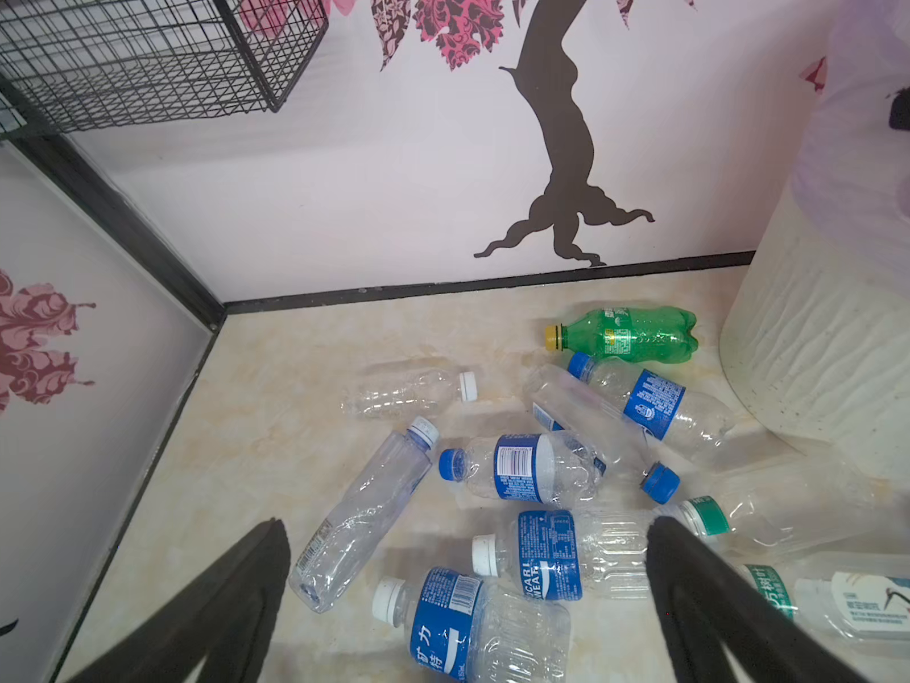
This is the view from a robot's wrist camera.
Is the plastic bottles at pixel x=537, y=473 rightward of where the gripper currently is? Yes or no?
Yes.

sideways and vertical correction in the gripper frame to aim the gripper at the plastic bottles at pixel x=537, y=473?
The gripper should go 7.0 cm right and 17.5 cm down.

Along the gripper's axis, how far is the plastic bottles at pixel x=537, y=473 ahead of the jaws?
That'd be 18.6 cm.

